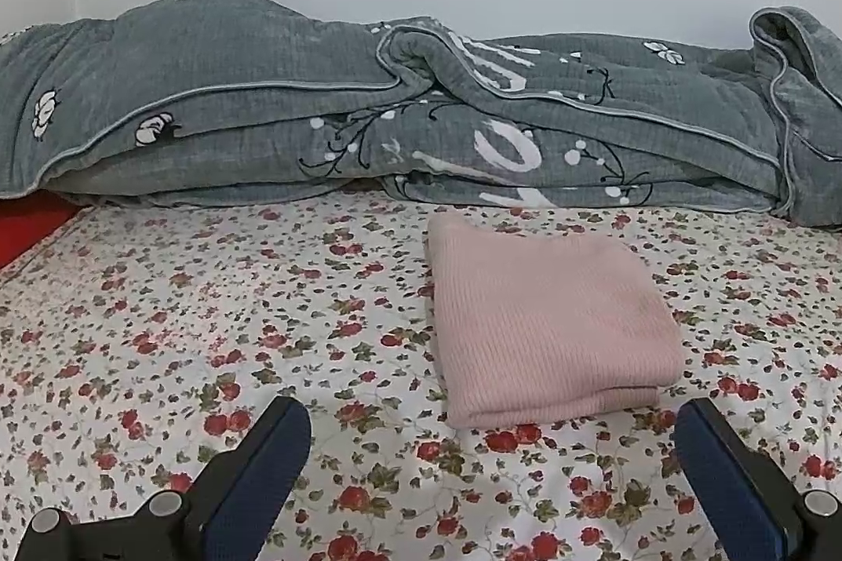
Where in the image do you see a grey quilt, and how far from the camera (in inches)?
(422, 118), 24.5 in
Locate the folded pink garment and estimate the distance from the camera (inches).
(548, 318), 14.7 in
